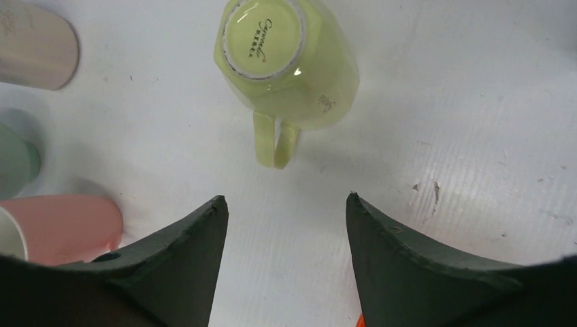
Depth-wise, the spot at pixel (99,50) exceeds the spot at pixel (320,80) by 164 millimeters.
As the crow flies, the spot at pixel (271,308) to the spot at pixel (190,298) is 211 millimeters.
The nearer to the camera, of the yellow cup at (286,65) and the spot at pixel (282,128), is the yellow cup at (286,65).
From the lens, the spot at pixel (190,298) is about 94 millimeters away.
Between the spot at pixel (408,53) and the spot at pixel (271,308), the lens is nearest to the spot at pixel (408,53).
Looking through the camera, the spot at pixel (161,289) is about 73 millimeters away.
